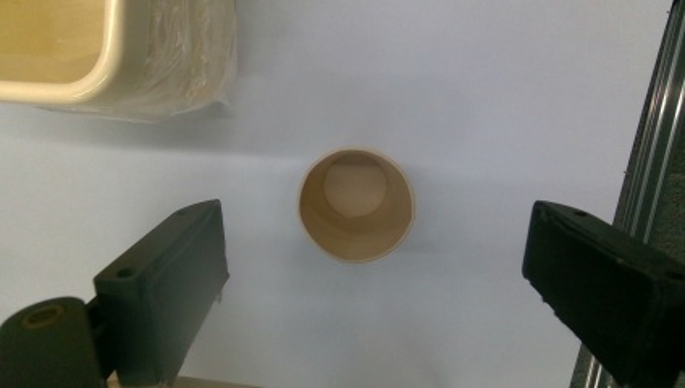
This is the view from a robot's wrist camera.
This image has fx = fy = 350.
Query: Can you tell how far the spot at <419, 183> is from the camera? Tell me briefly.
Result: Roughly 291mm from the viewpoint.
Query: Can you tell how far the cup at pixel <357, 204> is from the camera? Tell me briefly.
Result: Somewhere near 291mm.
